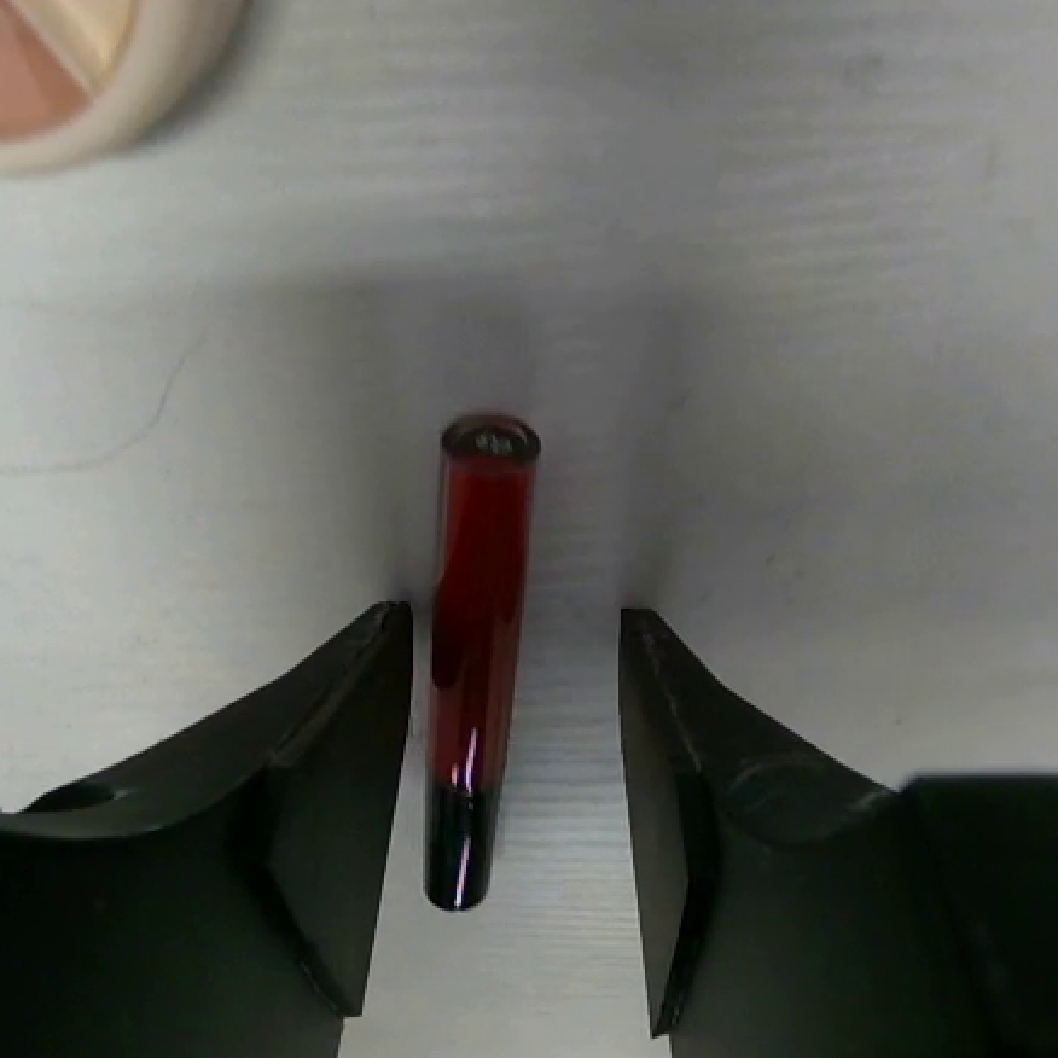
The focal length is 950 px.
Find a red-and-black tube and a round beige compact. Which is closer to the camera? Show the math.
Red-and-black tube: pixel (474, 658), depth ≈ 14.4 cm
Round beige compact: pixel (10, 30), depth ≈ 8.9 cm
Depths: 8.9 < 14.4
Closer to the camera: round beige compact
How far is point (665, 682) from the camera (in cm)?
10.7
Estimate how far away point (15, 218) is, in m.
0.114
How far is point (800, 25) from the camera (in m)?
0.097
